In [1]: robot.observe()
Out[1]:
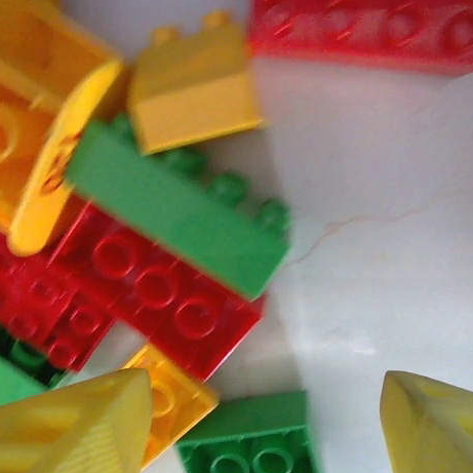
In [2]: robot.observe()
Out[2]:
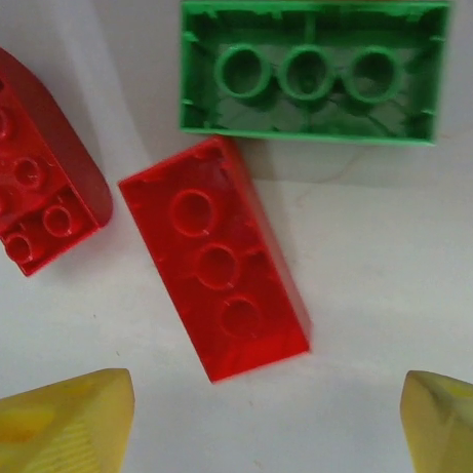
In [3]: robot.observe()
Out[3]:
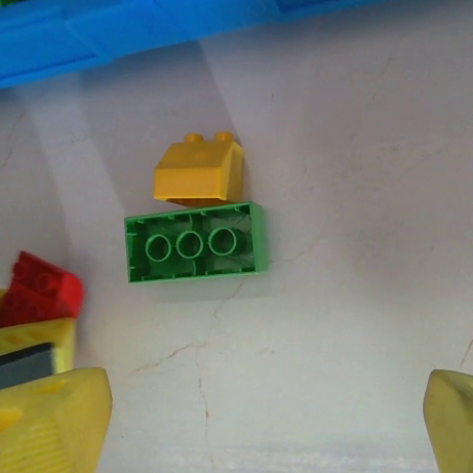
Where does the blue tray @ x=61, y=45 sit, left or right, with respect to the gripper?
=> left
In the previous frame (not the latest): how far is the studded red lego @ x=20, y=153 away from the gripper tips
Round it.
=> 0.10 m
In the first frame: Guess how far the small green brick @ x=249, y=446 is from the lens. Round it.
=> 0.14 m
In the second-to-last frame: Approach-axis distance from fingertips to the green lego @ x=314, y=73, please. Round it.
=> 0.04 m
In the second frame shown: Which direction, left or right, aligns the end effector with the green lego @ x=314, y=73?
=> right
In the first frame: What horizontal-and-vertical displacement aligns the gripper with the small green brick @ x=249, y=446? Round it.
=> 0.01 m left, then 0.06 m down
